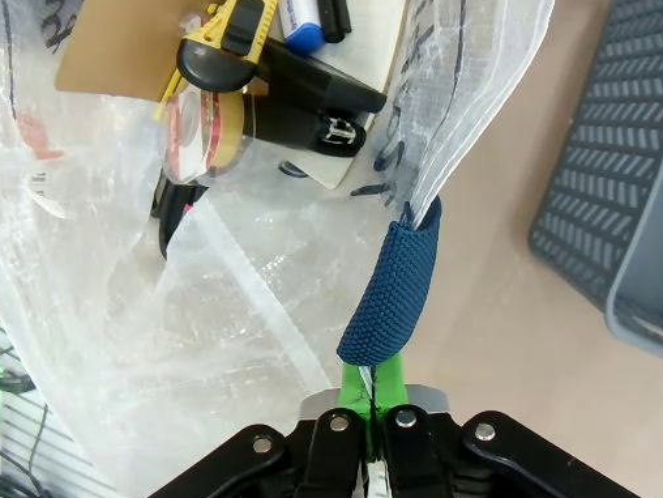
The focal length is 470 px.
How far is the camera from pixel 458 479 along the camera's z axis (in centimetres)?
9.5

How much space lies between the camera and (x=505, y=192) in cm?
32.4

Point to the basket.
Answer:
(658, 179)

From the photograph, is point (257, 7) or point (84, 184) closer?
point (257, 7)

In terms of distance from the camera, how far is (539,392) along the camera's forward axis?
1.156 feet

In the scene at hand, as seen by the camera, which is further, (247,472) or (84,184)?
(84,184)

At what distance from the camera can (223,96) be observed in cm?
21.7

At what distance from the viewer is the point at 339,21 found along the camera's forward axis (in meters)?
0.202

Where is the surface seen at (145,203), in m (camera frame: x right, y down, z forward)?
(-0.117, -0.029, 0.282)

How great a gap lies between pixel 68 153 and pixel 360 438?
248mm

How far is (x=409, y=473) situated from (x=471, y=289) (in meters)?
0.265

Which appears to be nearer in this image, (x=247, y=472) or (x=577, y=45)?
(x=247, y=472)

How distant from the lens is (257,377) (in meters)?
0.296

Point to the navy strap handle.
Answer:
(393,284)

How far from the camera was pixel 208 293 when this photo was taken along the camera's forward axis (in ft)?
0.950

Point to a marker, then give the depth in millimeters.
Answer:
(333,9), 201 millimeters

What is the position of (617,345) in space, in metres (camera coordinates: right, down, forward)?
(0.246, 0.083, 0.351)

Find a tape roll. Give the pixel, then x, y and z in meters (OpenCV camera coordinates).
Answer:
[197,128], at (-0.065, -0.058, 0.218)

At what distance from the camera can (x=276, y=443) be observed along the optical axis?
9.8 cm

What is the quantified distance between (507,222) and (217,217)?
0.202 meters

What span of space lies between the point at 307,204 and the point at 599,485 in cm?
22.6
